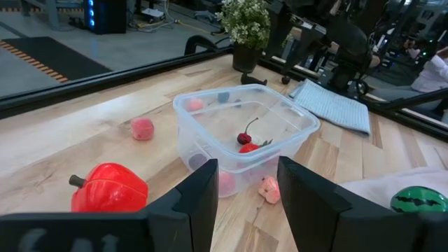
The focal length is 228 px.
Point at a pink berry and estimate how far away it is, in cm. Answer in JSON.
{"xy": [142, 129], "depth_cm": 30.2}
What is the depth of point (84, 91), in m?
0.361
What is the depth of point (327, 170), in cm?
36.2
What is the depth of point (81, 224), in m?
0.035
